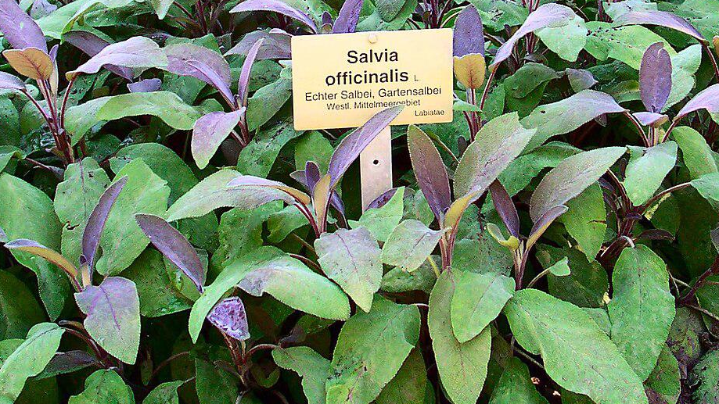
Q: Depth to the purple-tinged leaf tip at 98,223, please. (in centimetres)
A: 78.7 cm
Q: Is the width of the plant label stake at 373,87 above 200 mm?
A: nope
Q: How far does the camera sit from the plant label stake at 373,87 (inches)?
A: 32.7 in
